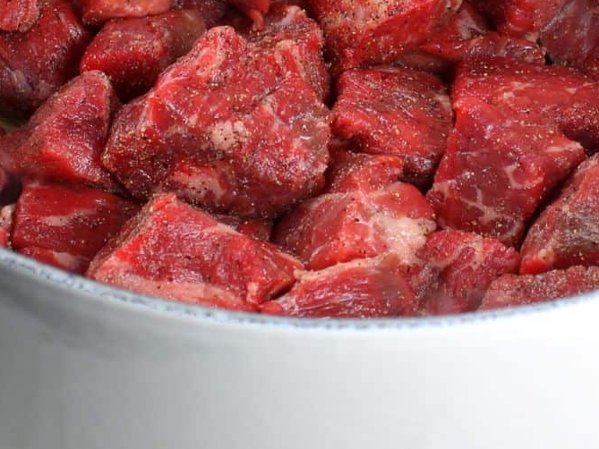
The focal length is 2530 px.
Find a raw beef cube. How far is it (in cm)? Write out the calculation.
Pixel: (224, 130)
Edge pixels: (112, 132), (327, 130)
Size in pixels = √((327 − 112)² + (132 − 130)²) = 215 px
Real size ≈ 5.0 cm
Depth = focal length × real size / size in pixels = 2530 × 5.0 / 215 = 58.8 cm
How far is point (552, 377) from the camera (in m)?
0.462
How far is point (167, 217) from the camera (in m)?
0.544
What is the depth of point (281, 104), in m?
0.592
